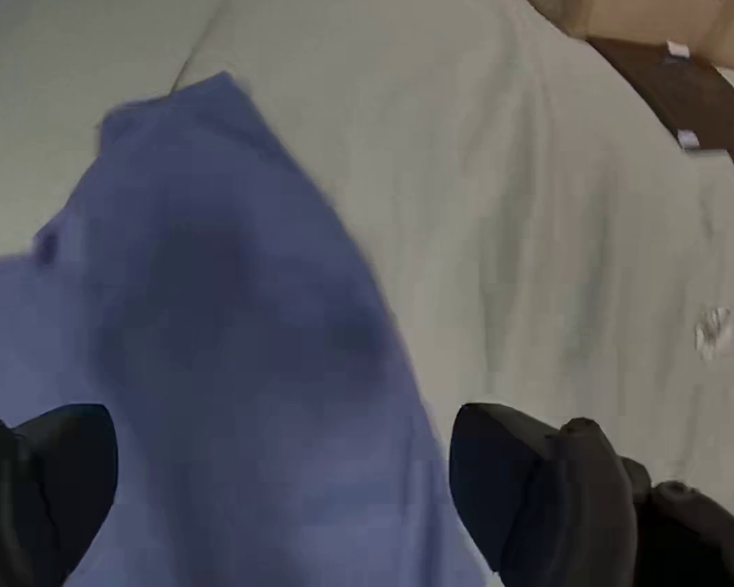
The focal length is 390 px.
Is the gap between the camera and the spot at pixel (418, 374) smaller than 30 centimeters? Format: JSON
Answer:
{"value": true}
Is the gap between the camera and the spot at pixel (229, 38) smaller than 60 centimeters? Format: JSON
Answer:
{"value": true}
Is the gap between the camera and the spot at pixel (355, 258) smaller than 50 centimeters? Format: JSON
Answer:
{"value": true}
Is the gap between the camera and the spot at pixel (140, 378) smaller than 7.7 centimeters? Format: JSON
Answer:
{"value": false}
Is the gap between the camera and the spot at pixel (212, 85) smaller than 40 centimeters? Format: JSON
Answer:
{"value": true}
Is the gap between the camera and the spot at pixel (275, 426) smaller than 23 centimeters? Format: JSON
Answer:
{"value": true}
